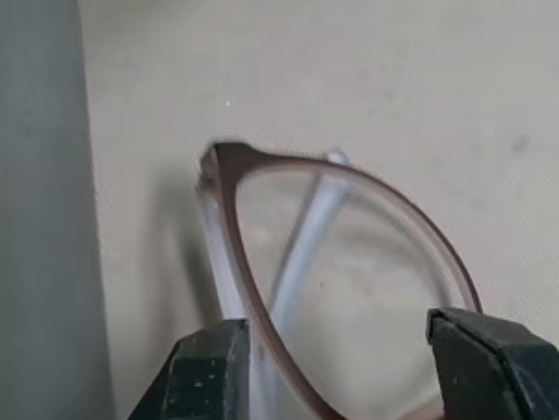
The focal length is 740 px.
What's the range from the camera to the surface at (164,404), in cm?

7.5 cm

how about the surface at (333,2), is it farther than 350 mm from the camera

nope

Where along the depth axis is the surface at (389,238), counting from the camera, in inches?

5.7 in

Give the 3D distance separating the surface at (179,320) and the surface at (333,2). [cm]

7.5 cm

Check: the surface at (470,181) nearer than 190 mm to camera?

yep

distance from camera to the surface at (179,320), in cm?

13.7 cm

